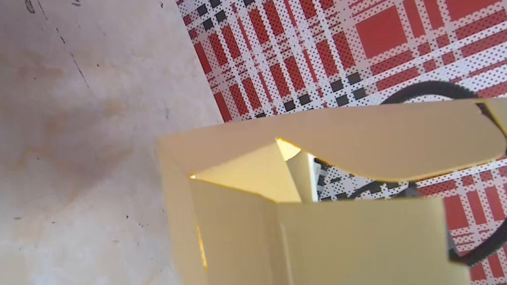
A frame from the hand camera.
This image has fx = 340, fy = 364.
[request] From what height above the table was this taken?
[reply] 28.5 cm
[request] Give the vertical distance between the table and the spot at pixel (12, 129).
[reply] 0.0 cm
